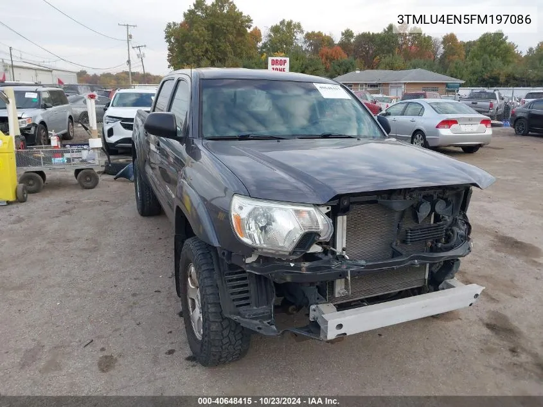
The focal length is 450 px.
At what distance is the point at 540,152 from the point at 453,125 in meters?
3.71

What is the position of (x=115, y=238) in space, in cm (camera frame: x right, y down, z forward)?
(-197, 44, 567)

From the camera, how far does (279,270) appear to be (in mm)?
2385

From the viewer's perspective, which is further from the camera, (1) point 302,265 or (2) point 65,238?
(2) point 65,238

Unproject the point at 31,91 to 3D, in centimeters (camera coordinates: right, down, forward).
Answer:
(-688, -320, 1287)

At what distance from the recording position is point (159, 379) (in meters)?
2.94

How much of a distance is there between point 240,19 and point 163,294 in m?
54.7

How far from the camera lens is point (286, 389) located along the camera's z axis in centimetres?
286

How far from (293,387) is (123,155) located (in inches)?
414

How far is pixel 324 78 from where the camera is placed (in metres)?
4.54

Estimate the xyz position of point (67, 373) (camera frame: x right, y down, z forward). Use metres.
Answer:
(-1.36, 1.13, 2.99)

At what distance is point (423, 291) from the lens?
3076 millimetres

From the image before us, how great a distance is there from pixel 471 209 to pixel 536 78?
4963 cm

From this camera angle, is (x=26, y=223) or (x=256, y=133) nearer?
(x=256, y=133)

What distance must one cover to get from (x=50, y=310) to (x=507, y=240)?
520 cm

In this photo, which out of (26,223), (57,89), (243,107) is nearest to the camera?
(243,107)

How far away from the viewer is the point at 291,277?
238 centimetres

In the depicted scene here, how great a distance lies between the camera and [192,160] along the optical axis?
3.25m

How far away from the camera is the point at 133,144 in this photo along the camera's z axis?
6719 mm

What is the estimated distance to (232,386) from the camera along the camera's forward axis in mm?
2877

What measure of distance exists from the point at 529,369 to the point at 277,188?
221cm

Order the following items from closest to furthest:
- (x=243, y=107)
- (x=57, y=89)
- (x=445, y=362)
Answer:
(x=445, y=362) < (x=243, y=107) < (x=57, y=89)

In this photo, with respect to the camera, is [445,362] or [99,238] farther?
[99,238]
